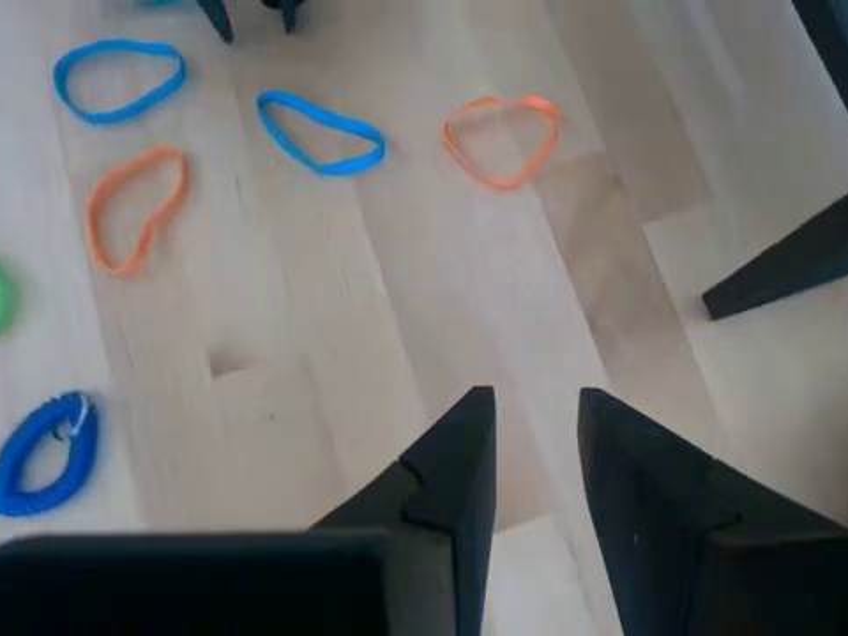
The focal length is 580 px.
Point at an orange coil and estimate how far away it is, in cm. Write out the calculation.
Position in the image: (161, 152)
Endpoints: (93, 261), (171, 147)
Span in the image = sqrt((171 - 93)^2 + (261 - 147)^2) = 138 px
Real span ≈ 7.2 cm
Depth = focal length * real span / span in the image = 580 * 7.2 / 138 = 30.3 cm
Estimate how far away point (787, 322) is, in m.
0.30
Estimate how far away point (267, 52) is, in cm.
32.3
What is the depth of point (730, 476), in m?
0.07
